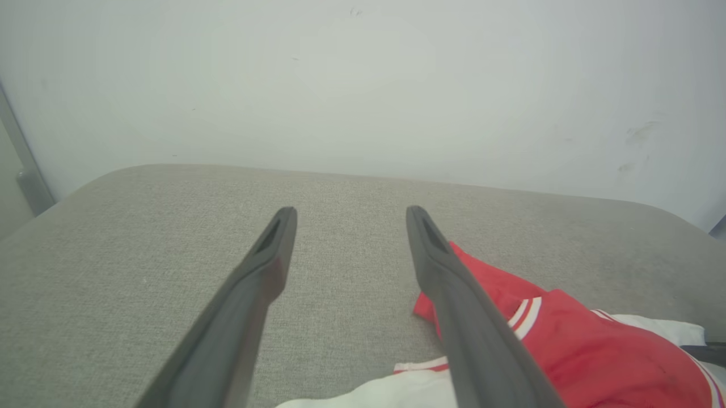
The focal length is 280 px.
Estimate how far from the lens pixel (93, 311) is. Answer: 218 millimeters
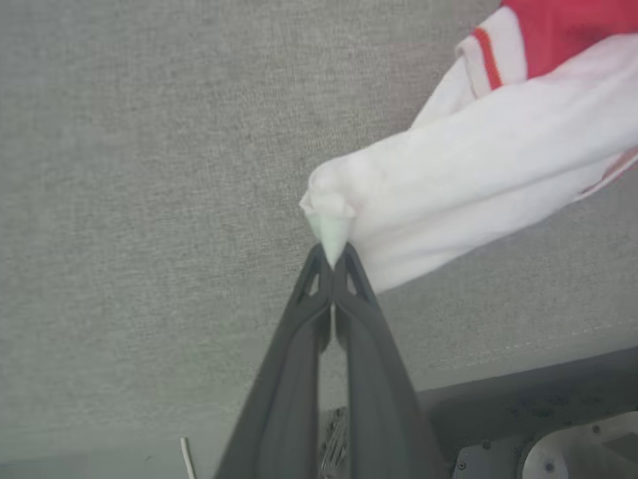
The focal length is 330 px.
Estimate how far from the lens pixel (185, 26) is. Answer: 152 millimeters
